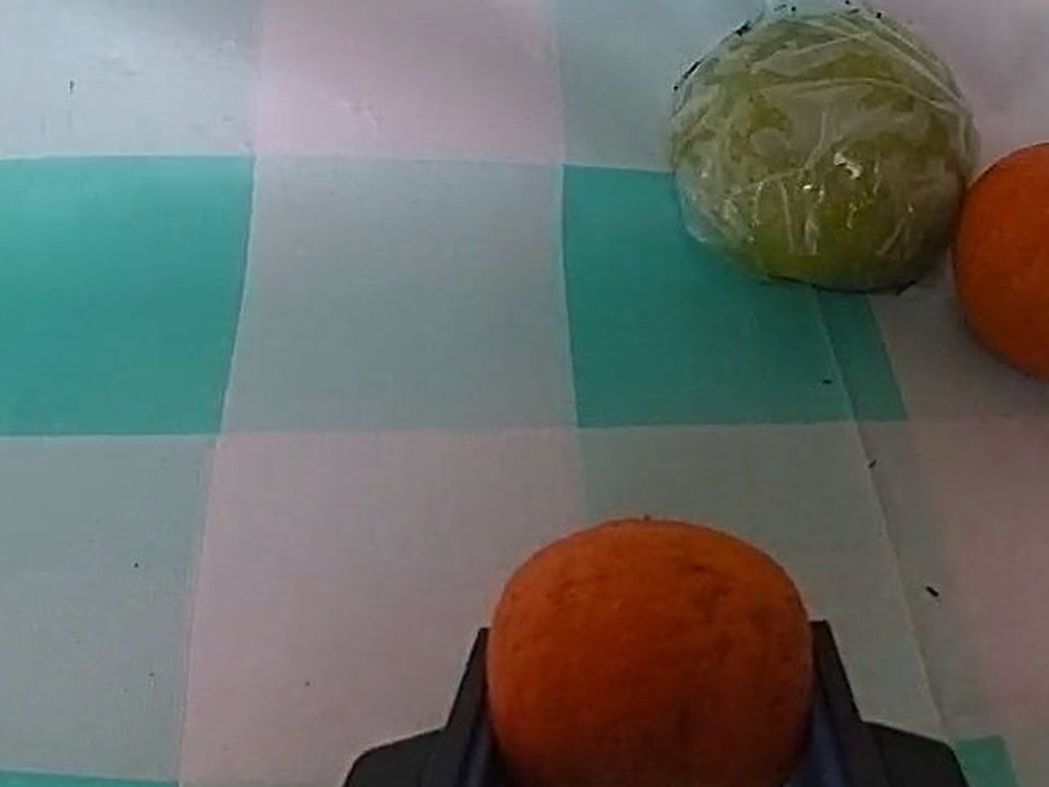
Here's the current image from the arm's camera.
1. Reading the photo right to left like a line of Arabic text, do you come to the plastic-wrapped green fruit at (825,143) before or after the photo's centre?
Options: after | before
before
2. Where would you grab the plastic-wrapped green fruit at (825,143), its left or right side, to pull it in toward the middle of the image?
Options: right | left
left
